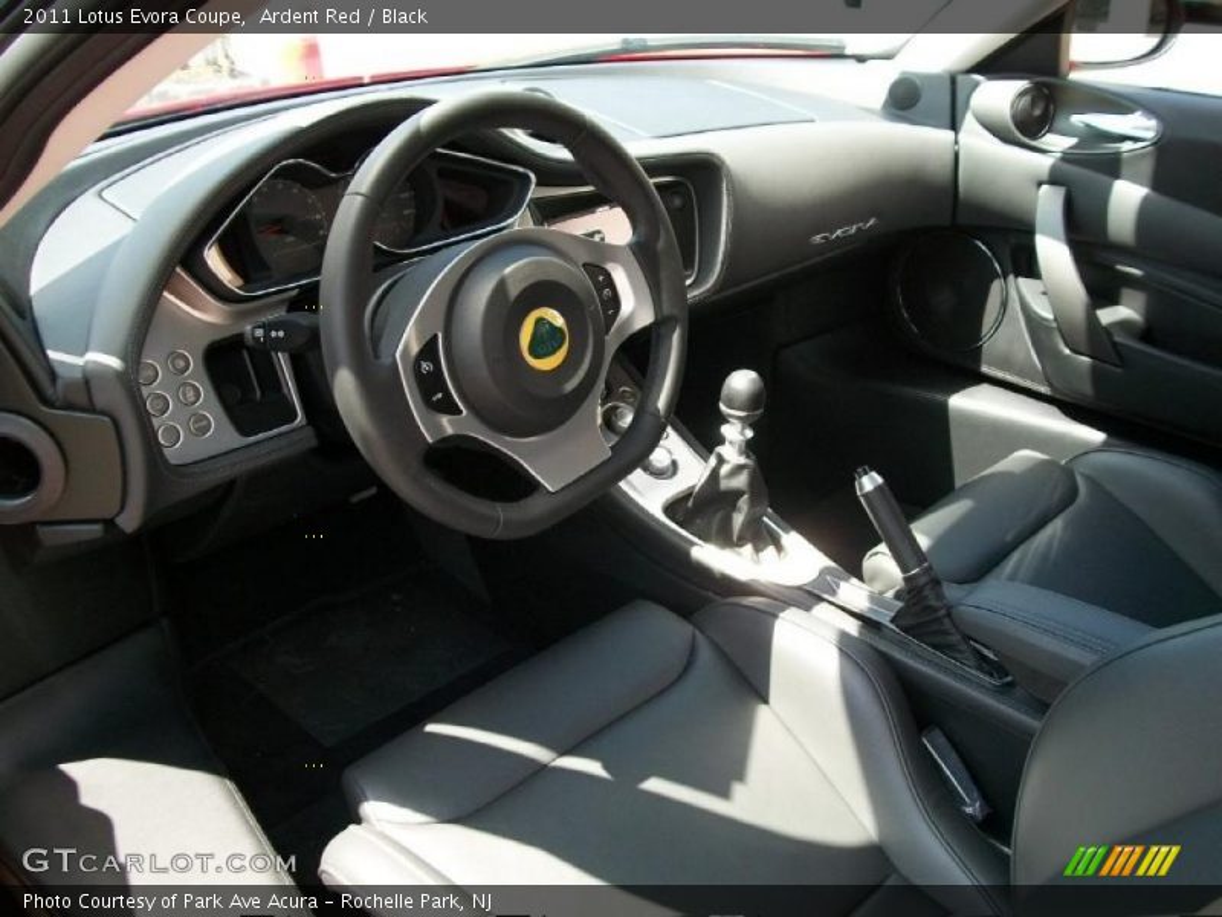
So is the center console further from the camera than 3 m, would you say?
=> no
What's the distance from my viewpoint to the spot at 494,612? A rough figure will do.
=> 2.0 m
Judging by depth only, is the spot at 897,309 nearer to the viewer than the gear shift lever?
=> no
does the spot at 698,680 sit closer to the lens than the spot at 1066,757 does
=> no
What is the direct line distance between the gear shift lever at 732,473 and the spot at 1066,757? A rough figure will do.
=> 0.6 m
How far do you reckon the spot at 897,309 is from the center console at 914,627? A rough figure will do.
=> 0.7 m
